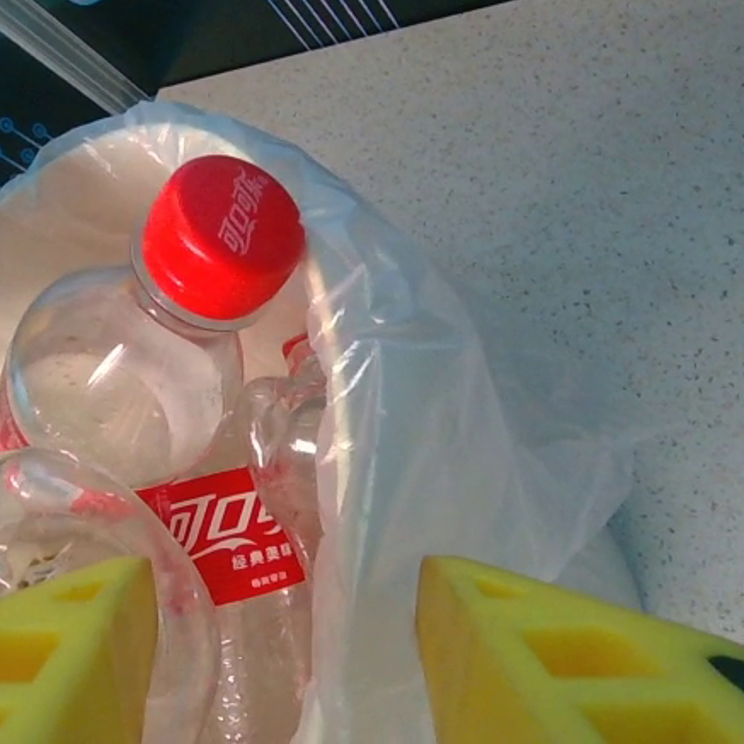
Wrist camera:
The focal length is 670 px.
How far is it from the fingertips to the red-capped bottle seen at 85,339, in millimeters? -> 89 millimeters.
